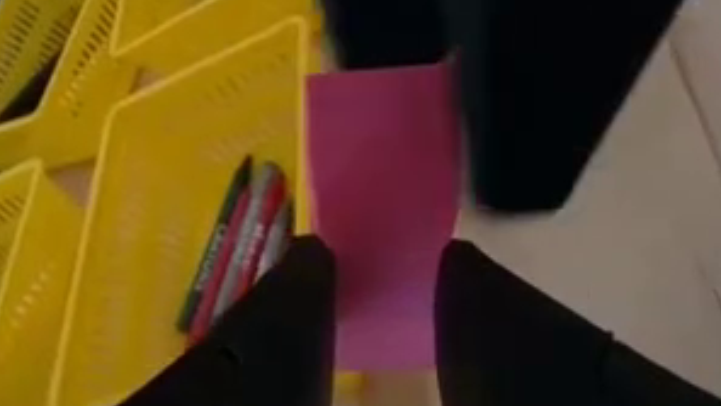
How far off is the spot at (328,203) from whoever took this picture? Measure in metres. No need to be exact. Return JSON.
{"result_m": 0.10}

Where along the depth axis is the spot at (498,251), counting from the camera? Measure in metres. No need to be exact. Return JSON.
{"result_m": 0.29}

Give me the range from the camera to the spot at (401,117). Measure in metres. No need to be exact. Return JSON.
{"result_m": 0.10}

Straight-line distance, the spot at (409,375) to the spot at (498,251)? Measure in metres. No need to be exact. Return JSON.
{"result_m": 0.05}

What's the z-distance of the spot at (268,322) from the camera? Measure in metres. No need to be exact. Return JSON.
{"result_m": 0.08}

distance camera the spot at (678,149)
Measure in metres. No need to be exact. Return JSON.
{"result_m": 0.27}

